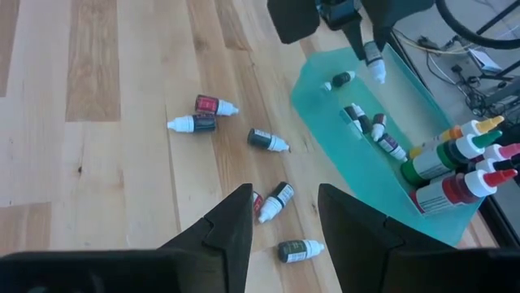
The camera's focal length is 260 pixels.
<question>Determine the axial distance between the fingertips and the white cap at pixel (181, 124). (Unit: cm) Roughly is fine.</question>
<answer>Roughly 16 cm</answer>
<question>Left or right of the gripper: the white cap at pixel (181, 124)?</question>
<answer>Left</answer>
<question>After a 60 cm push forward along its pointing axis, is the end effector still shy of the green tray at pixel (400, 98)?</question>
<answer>No</answer>
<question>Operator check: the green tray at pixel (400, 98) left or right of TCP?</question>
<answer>Right</answer>
